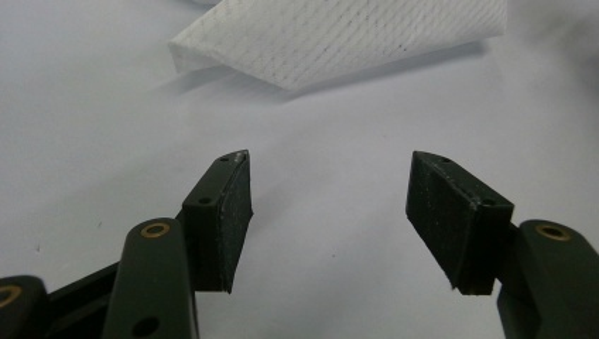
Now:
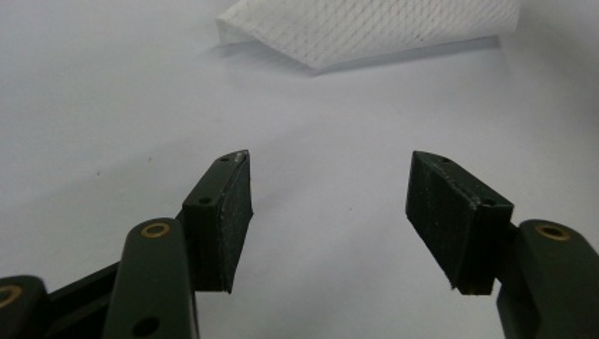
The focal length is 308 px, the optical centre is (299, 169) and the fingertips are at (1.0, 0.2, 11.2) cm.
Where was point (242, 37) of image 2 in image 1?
[200, 62]
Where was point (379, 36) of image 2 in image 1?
[356, 48]
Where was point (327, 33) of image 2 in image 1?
[296, 48]
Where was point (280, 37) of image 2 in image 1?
[243, 56]
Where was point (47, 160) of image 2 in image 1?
out of view
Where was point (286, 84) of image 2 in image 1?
[256, 112]
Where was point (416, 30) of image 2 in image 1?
[397, 39]
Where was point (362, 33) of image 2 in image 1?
[336, 46]
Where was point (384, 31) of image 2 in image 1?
[362, 43]
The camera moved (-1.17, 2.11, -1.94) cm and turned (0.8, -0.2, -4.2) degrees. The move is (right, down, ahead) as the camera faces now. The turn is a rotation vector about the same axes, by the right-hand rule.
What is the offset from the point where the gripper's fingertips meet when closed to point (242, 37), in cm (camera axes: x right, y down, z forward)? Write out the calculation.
In image 1: (200, 62)
Lens distortion: small
Without the rotation = (200, 62) rotated by (-0.8, 0.2, 4.2) degrees = (210, 60)
Shift in x = 210 − 242 = -32 px
Pixels from centre = 210 − 299 = -89 px
Depth = (focal length × move right − pixels from centre × move ahead) / shift = (308 × (-1.17) − (-89) × (-1.94)) / (-32) = (-360.36 − 172.66) / (-32) = -533.02 / (-32) = 16.7 cm
Right of the camera = (x − centre x) × depth / focal length = (242 − 299) × 16.7 / 308 = -3.1 cm
Down from the camera = (y − centre y) × depth / focal length = (37 − 169) × 16.7 / 308 = -7.2 cm
From the fingertips = (right, down, depth) − fingertips = (-3.1, -7.2, 16.7) − (1.0, 0.2, 11.2) = (-4.1, -7.4, 5.5) cm
Is that point where the fingertips would close? no
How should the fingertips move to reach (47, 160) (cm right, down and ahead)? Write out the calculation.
In image 1: out of view, so can't triangulate
Depth by eye ≈ 12.4 cm
Right of the camera ≈ -10.3 cm
Down from the camera ≈ -0.4 cm
From the fingertips = (right, down, depth) − fingertips = (-10.3, -0.4, 12.4) − (1.0, 0.2, 11.2) = (-11.3, -0.6, 1.2) cm
Is that point where the fingertips would close? no
